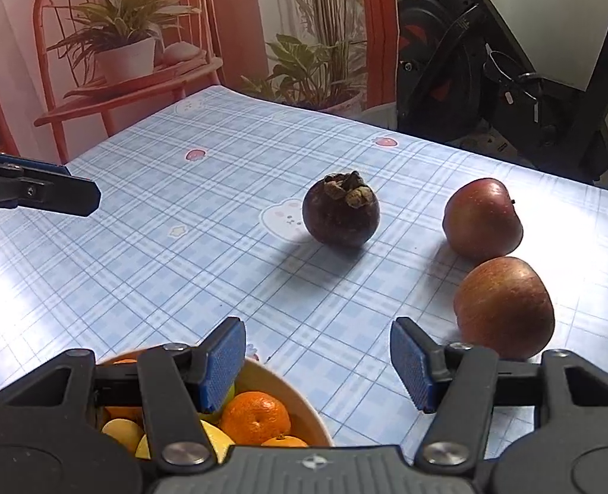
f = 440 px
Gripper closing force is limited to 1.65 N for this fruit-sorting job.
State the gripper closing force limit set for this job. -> 1.65 N
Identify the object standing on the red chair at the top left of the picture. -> A potted plant
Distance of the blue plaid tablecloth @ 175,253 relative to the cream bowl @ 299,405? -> 20.5 centimetres
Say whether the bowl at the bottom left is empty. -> No
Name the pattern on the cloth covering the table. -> Blue and white plaid
